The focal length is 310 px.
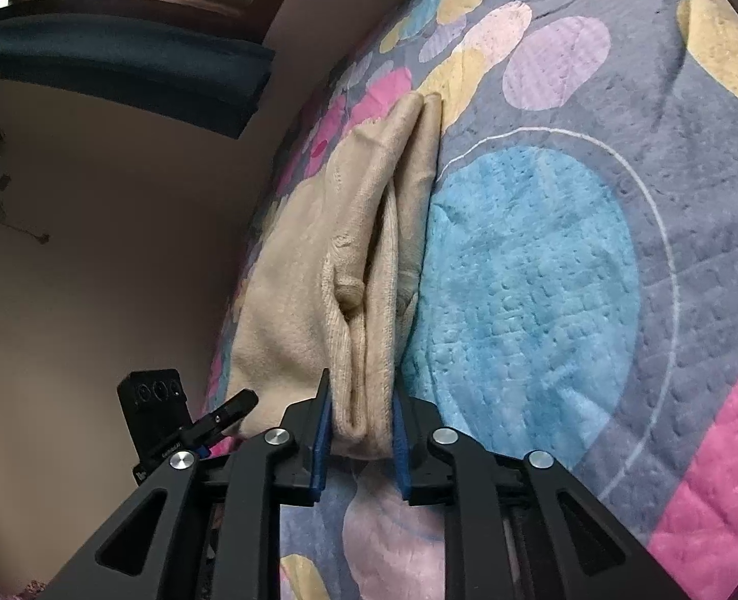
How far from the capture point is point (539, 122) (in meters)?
0.102

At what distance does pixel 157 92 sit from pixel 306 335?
78.3 centimetres

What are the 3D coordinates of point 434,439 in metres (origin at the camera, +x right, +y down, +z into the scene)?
(0.018, 0.037, 0.078)

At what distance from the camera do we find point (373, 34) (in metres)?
0.448

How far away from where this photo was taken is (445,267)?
0.127 m

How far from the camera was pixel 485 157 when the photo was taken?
0.128 metres

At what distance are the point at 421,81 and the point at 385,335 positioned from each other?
0.234 metres

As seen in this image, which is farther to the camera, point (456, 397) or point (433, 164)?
point (433, 164)

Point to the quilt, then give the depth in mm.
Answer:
[541,275], 87 mm

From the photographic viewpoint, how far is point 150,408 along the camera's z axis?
237mm

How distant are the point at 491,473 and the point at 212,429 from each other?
0.227 meters

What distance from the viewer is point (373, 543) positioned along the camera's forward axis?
9.7 centimetres

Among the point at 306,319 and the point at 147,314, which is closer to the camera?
the point at 306,319

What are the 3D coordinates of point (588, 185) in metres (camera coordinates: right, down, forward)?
(0.070, -0.036, 0.078)

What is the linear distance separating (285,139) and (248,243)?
12.37 inches

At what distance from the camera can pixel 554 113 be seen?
0.096m

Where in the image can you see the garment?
[311,275]

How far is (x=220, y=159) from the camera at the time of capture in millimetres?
912

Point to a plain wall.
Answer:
[82, 275]

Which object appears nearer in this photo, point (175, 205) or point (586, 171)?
point (586, 171)
